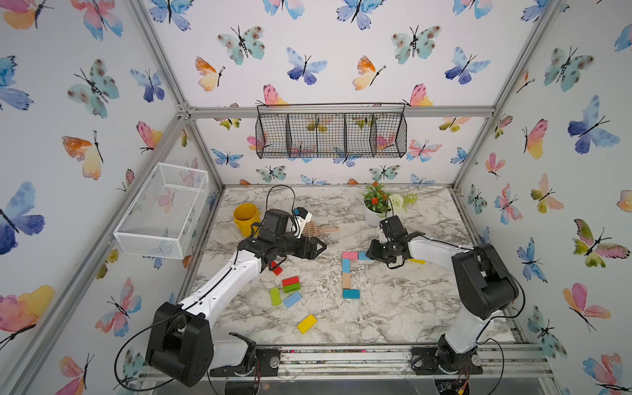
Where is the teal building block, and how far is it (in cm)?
(348, 294), 89.6 cm
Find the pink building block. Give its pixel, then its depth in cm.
(353, 255), 97.9 cm
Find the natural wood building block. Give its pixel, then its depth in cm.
(346, 277), 92.3 cm
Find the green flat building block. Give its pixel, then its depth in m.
(293, 287), 0.887 m
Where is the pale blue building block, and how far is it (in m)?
(294, 299), 0.880 m
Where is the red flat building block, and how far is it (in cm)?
(292, 280), 92.5 cm
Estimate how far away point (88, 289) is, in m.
0.53
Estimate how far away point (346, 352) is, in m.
0.78
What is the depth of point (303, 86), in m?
0.91
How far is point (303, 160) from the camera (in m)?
1.17
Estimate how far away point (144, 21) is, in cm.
72.7
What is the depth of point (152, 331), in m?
0.42
